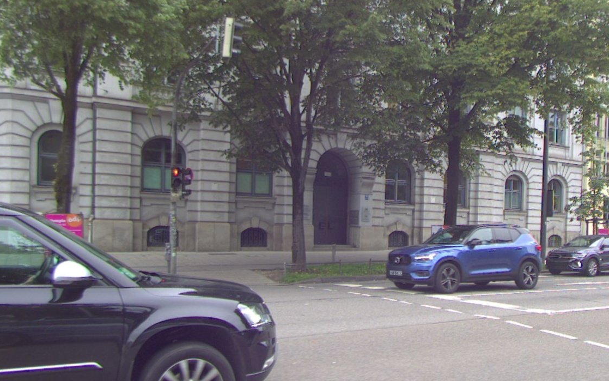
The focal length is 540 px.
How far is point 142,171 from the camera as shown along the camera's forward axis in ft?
81.1

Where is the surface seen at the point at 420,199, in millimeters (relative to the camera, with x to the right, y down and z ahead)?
(6726, 491, 30478)

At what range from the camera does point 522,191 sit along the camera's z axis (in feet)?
114

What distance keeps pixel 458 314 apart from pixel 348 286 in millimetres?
5080

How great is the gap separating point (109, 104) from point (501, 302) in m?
18.7

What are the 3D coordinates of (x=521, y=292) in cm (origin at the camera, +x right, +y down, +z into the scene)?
(480, 216, 1138)

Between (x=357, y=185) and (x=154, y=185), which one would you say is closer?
(x=154, y=185)

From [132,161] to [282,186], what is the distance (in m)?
6.95

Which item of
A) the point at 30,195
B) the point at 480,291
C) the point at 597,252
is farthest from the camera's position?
the point at 30,195

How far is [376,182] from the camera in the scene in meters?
29.0

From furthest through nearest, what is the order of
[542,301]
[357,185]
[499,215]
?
[499,215], [357,185], [542,301]

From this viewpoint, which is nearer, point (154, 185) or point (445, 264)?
point (445, 264)

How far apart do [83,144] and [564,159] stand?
30.4 m

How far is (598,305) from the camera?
9.17m

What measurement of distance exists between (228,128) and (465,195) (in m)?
17.3

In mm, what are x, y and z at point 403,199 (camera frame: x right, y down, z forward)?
(5757, 472, 30561)

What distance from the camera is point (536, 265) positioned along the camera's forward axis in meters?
13.6

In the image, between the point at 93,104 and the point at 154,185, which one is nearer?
the point at 93,104

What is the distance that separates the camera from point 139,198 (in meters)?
24.2

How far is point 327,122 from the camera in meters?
17.9

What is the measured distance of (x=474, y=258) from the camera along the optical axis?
12.5 m

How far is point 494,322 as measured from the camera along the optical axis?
25.0 feet

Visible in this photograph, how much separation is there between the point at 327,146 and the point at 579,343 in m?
22.2
